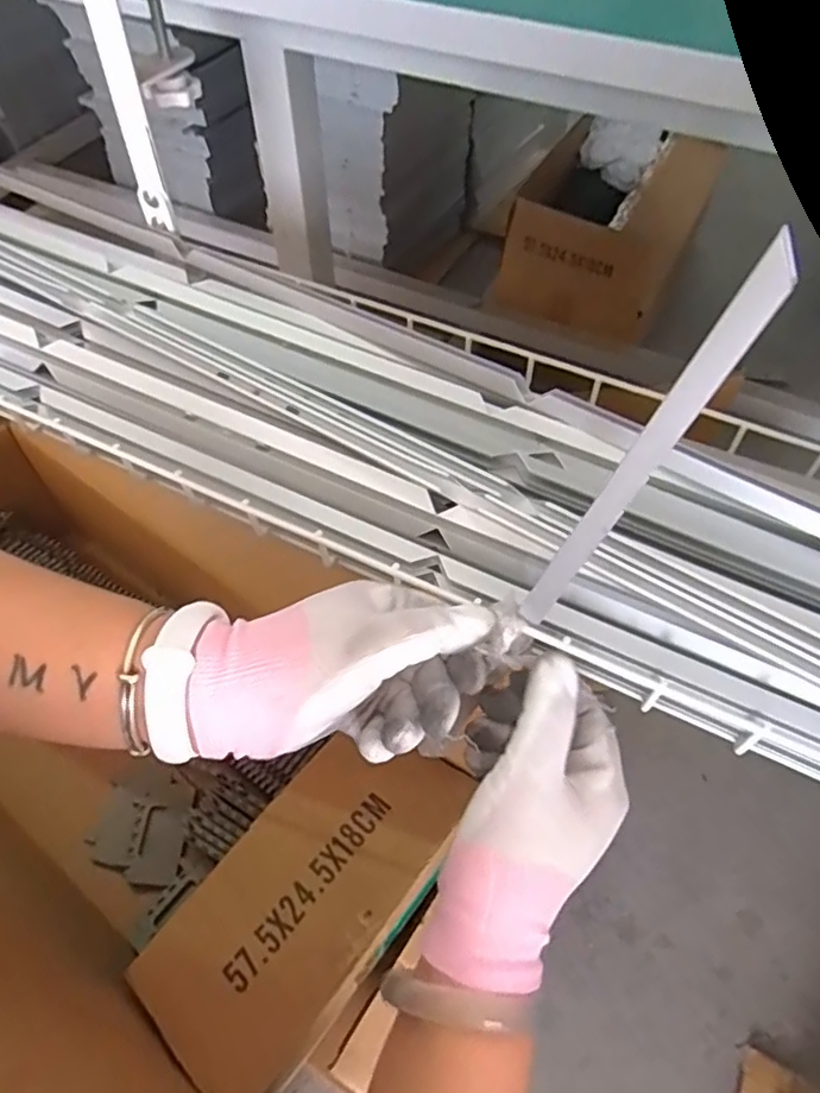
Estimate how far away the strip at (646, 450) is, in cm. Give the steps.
Edges: (792, 251), (532, 625)
True size ≈ 16.5 cm
Apparent size = √((792 − 532)² + (625 − 251)²) = 455 px
Focal length ≈ 680 px
Distance from the camera = focal length × true size / apparent size = 680 × 16.5 / 455 = 24.7 cm
